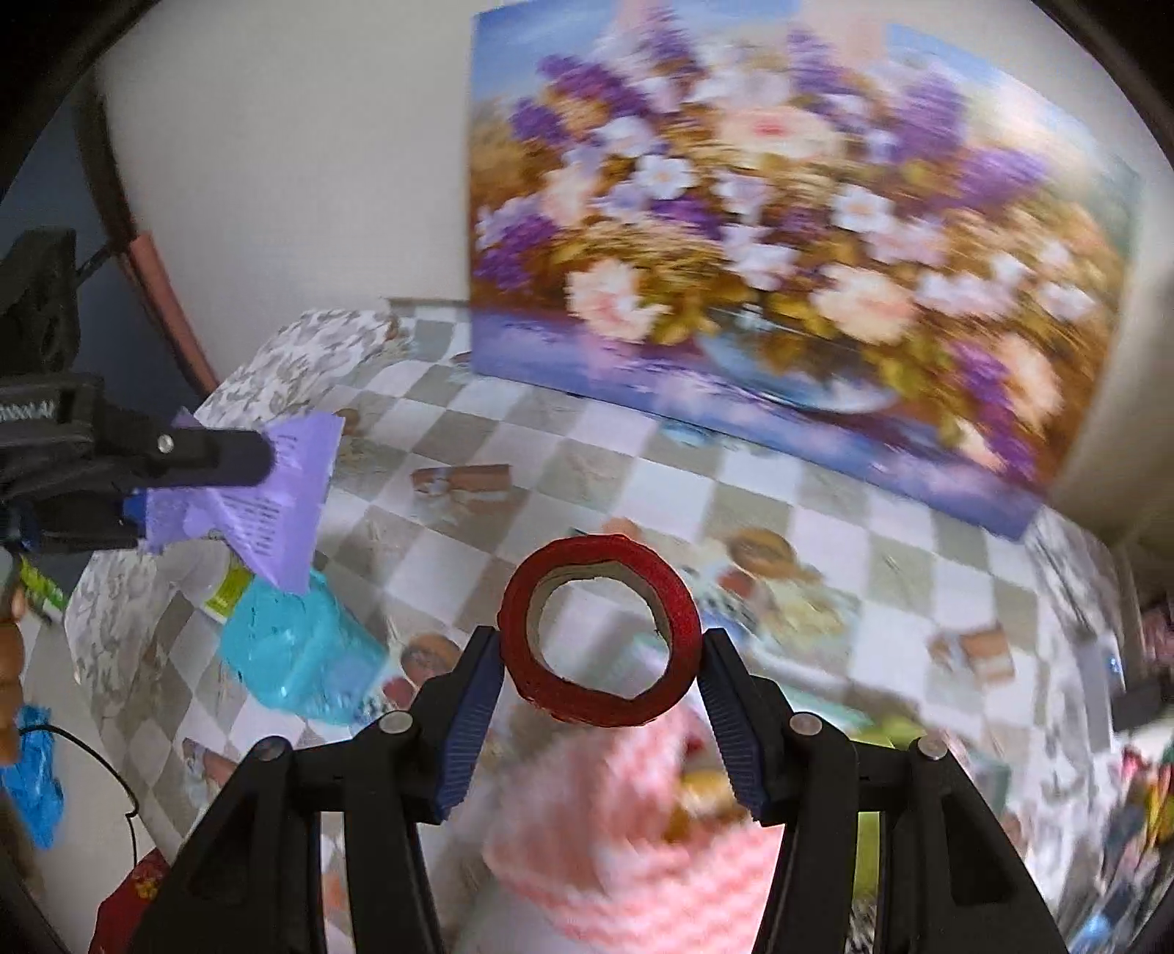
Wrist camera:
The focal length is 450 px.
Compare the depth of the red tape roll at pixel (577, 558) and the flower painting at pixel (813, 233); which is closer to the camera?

red tape roll

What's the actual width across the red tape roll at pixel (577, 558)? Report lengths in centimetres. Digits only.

5.4

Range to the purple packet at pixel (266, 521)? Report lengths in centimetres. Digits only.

12.0

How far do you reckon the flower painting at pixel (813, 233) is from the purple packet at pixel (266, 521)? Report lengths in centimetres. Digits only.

35.8

